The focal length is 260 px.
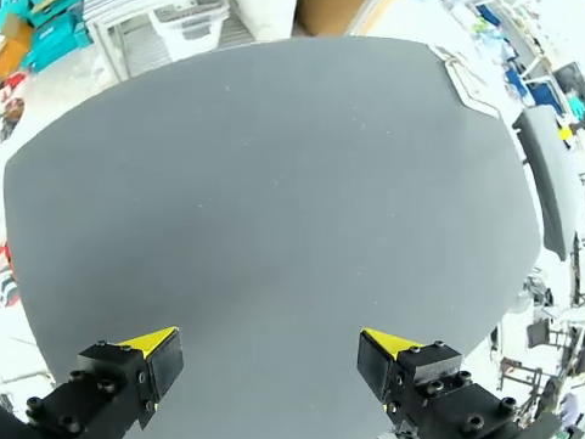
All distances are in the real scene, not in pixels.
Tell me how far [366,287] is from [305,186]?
160mm

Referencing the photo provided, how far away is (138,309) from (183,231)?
0.113m

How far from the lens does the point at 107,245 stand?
0.260 m

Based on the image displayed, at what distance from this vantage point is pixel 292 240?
32.1cm

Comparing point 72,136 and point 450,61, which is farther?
point 450,61

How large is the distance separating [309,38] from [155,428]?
68.3 centimetres

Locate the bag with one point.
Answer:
(465, 82)

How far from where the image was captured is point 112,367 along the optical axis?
0.052m

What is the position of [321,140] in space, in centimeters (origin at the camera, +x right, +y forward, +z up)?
(4.3, 35.7, 11.4)

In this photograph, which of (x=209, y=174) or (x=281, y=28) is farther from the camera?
(x=281, y=28)

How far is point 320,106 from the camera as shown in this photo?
36.8cm

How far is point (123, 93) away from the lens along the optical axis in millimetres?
297

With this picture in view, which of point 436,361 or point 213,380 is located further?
point 213,380

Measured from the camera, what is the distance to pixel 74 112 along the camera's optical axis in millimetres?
271

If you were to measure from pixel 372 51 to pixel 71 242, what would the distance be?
619 mm

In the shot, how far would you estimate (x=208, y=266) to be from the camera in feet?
0.949

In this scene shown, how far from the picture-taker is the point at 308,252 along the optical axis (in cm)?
32.4

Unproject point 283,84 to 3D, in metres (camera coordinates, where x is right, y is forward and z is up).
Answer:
(-0.009, 0.360, 0.210)
